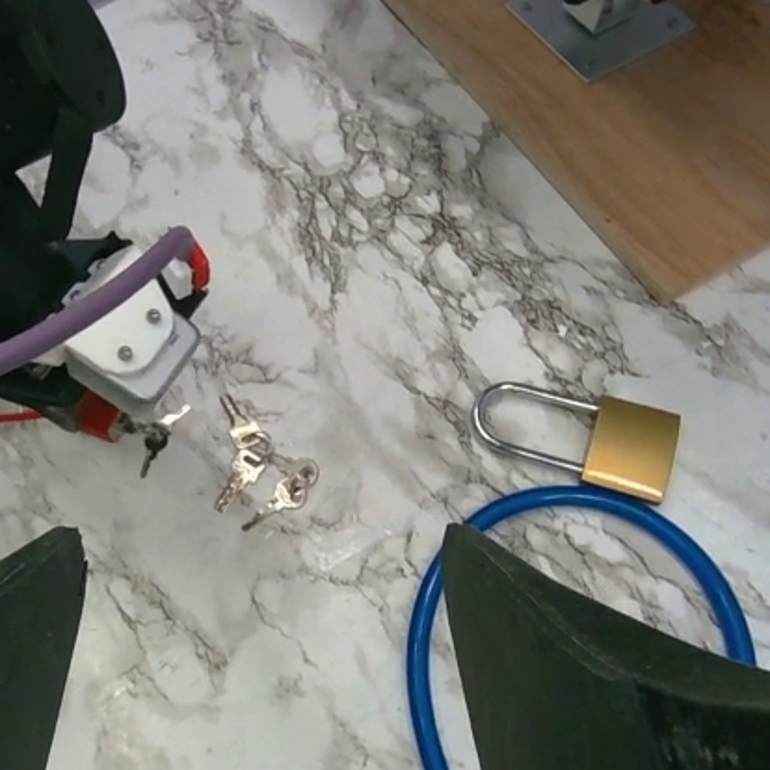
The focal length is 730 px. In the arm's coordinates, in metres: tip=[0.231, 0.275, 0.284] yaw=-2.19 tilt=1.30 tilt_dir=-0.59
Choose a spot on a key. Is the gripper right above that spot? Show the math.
Key: at (252, 462)
Spot straight below the gripper: (320, 690)
Gap right in the image: about -0.039 m
Gap up in the image: about 0.133 m
Image right, in the arm's axes = (cos(yaw), sin(yaw)) = (cos(-2.19), sin(-2.19)) = (-0.580, -0.814)
Image up, in the arm's axes = (-sin(yaw), cos(yaw)) = (0.814, -0.580)
Move = gap right * image right + gap up * image up = -0.039 * (-0.580, -0.814) + 0.133 * (0.814, -0.580) = (0.131, -0.045) m
New position = tip + move = (0.231, 0.275) + (0.131, -0.045) = (0.362, 0.230) m
Length of the move = sqrt(0.131^2 + (-0.045)^2) = 0.139 m
Lined up (within 0.02 m)? 0.139 >= 0.02, so no
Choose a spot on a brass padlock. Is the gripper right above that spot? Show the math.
Brass padlock: at (635, 438)
Spot straight below the gripper: (320, 690)
Gap right in the image: about 0.184 m
Gap up in the image: about 0.131 m
Image right, in the arm's axes = (cos(yaw), sin(yaw)) = (cos(-2.19), sin(-2.19)) = (-0.580, -0.814)
Image up, in the arm's axes = (-sin(yaw), cos(yaw)) = (0.814, -0.580)
Move = gap right * image right + gap up * image up = 0.184 * (-0.580, -0.814) + 0.131 * (0.814, -0.580) = (0.000, -0.226) m
New position = tip + move = (0.231, 0.275) + (0.000, -0.226) = (0.231, 0.049) m
Length of the move = sqrt(0.000^2 + (-0.226)^2) = 0.226 m
Lined up (within 0.02 m)? 0.226 >= 0.02, so no
